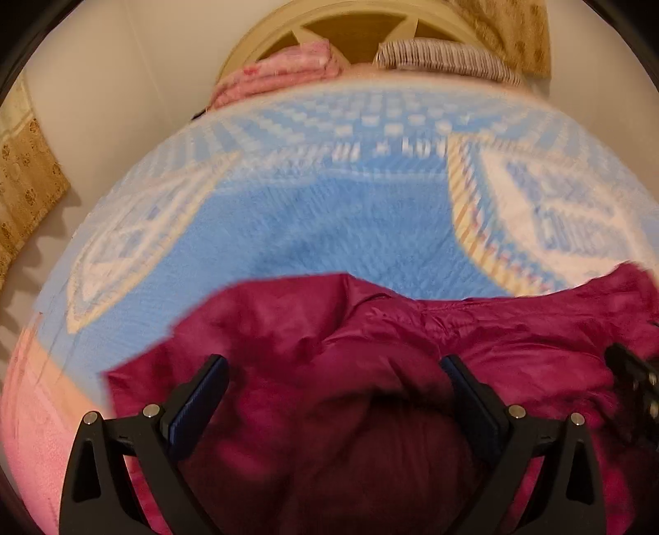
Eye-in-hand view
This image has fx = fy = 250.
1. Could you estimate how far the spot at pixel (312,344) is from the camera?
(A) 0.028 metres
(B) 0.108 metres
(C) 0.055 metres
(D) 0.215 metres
(B) 0.108 metres
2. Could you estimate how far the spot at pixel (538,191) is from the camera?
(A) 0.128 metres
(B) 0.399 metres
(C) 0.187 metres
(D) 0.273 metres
(C) 0.187 metres
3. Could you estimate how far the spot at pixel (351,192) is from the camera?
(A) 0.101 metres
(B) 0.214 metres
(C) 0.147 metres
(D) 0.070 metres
(B) 0.214 metres
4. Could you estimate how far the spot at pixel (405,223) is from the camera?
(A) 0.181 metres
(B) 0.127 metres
(A) 0.181 metres
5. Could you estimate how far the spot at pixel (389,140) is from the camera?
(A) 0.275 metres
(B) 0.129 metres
(A) 0.275 metres
